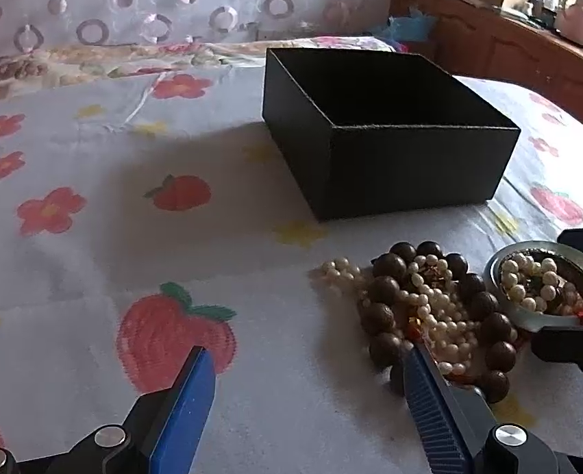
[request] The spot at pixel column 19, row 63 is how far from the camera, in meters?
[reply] 0.990 m.
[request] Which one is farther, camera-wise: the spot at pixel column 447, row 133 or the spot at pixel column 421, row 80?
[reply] The spot at pixel column 421, row 80.
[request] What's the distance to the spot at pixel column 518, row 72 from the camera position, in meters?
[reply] 1.413 m.
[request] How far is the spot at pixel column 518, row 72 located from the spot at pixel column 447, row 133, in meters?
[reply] 1.578 m.
